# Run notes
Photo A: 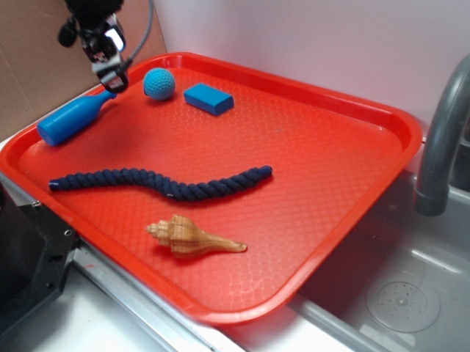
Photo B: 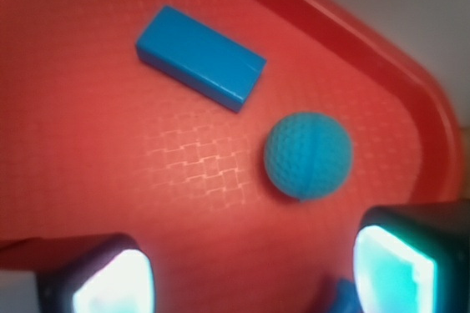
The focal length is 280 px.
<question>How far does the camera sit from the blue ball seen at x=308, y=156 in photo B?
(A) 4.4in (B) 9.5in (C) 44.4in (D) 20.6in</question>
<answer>(A) 4.4in</answer>
